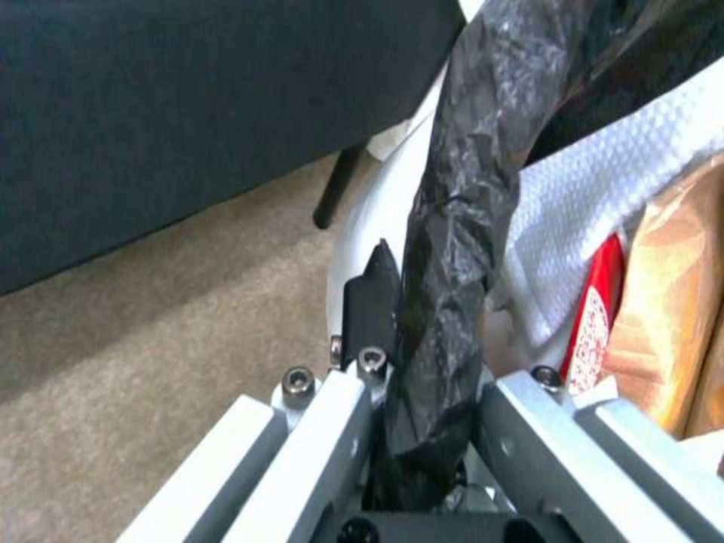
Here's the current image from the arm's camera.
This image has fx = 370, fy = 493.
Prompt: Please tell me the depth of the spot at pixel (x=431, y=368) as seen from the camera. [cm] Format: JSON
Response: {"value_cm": 7.9}

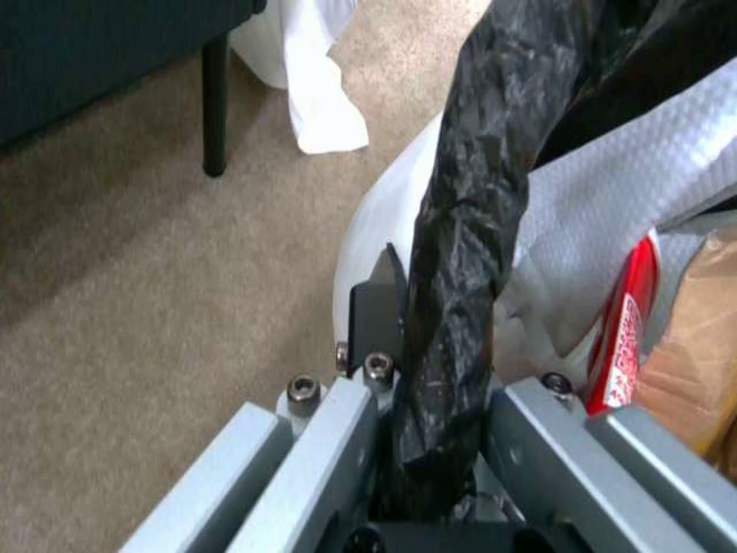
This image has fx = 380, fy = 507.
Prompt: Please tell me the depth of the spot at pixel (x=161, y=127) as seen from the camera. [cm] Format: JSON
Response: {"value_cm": 45.6}

